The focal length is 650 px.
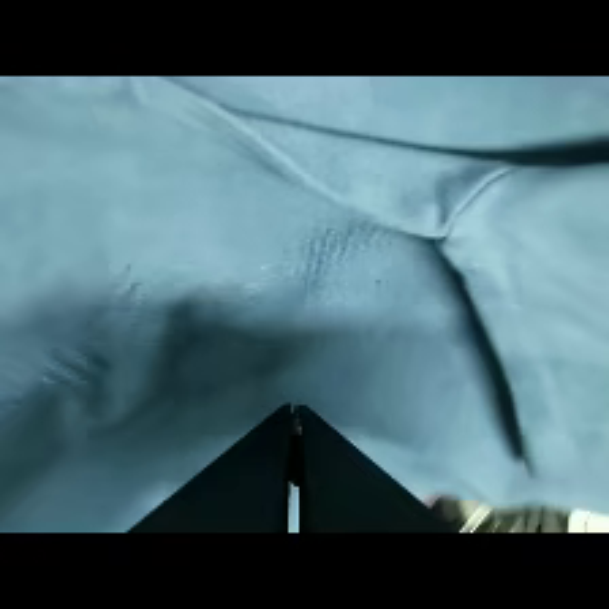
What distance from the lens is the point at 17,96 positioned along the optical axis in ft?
0.444
